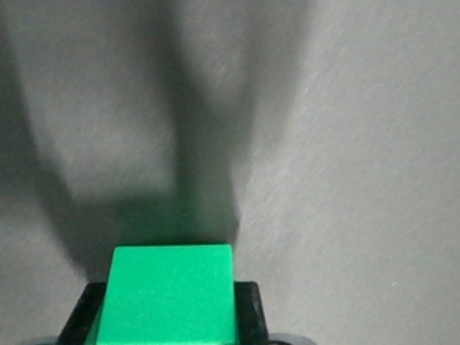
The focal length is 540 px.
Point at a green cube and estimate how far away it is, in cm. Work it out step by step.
Pixel: (166, 338)
Opposite edges: (98, 335), (235, 333)
Span in the image = sqrt((235 - 98)**2 + (335 - 333)**2) = 137 px
Real span ~ 3.4 cm
Depth = focal length * real span / span in the image = 540 * 3.4 / 137 = 13.4 cm
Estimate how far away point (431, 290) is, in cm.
18.6
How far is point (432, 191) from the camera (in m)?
0.160
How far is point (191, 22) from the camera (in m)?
0.123
